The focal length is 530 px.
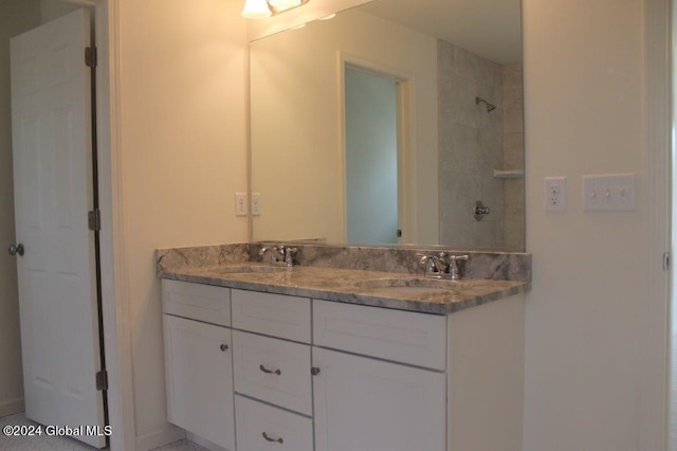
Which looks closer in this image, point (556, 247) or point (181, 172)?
point (556, 247)

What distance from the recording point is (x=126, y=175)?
7.24 ft

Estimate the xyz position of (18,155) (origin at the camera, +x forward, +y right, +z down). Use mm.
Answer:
(2604, -1582, -348)

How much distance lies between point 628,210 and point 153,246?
1.85 meters

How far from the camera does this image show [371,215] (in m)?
2.28

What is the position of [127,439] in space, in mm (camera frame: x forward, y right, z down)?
(2232, -894, 908)

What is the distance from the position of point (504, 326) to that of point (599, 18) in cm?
101

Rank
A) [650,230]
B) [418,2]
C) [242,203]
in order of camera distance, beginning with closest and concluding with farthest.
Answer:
[650,230] → [418,2] → [242,203]

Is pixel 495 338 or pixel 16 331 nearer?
pixel 495 338

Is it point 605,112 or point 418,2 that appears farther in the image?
point 418,2

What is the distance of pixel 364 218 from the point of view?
232cm

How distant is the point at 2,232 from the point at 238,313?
5.30 ft

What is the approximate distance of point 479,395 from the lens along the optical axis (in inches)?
61.6

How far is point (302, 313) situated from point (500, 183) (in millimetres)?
836

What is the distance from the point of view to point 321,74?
2.50 m

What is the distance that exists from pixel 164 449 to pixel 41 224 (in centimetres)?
119

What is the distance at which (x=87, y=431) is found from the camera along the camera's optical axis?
2.33 meters

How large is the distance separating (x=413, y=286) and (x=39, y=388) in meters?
1.94

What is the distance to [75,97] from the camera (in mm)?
2273

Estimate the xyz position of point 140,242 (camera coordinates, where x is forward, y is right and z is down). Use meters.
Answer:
(2.27, -0.86, 0.08)

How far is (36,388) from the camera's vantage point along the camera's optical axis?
2604 millimetres

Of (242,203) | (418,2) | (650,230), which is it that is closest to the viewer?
(650,230)

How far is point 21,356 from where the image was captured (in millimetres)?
2807
